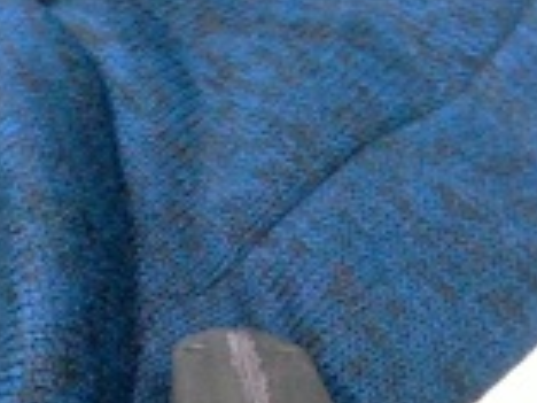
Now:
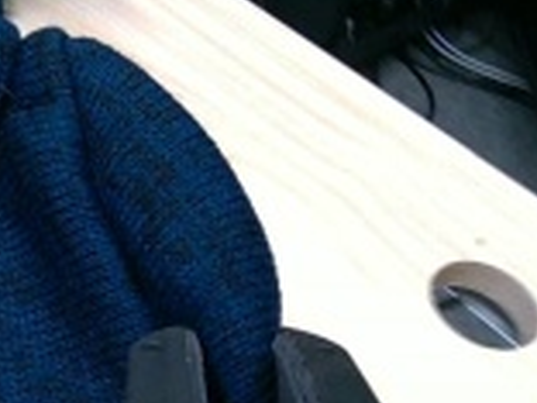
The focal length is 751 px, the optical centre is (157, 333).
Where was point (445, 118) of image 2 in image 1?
out of view
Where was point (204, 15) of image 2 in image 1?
out of view
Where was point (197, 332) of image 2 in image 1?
moved
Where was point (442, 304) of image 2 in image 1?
out of view
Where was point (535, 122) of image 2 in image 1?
out of view
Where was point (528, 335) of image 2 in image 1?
out of view
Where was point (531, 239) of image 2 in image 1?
out of view
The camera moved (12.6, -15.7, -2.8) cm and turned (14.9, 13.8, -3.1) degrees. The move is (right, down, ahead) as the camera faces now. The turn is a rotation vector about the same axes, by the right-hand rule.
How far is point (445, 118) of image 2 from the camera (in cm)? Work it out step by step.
Same point in image 1: out of view, so can't triangulate
Depth ≈ 187.0 cm
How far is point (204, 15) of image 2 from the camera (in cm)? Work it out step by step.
Same point in image 1: out of view, so can't triangulate
Depth ≈ 43.7 cm
